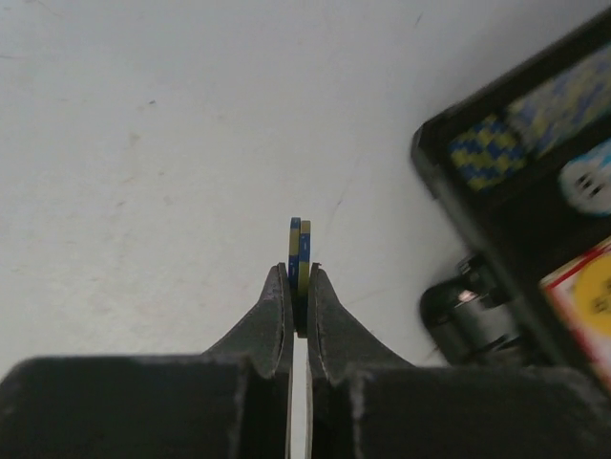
Between point 215,329 and point 299,382, the lens is nearest to point 299,382.
Comparing point 108,124 with point 599,420, the nearer to the camera is point 599,420.
Point 557,98 sits twenty-four centimetres from the camera.
Of point 429,41 and point 515,185, the more distant from the viewpoint is point 429,41.
